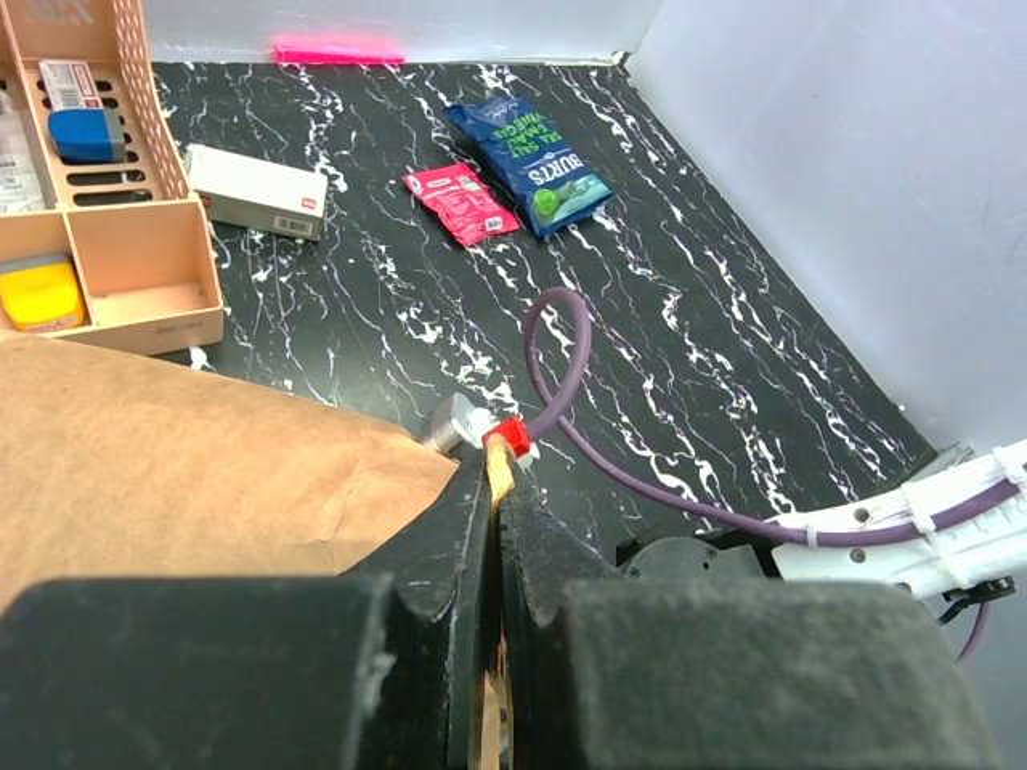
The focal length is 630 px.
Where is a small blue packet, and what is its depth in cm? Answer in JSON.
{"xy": [543, 172], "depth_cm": 70.2}
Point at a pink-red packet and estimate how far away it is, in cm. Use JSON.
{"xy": [451, 191], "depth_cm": 66.6}
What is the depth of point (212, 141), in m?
0.594
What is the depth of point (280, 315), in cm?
52.0
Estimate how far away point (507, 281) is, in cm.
63.5
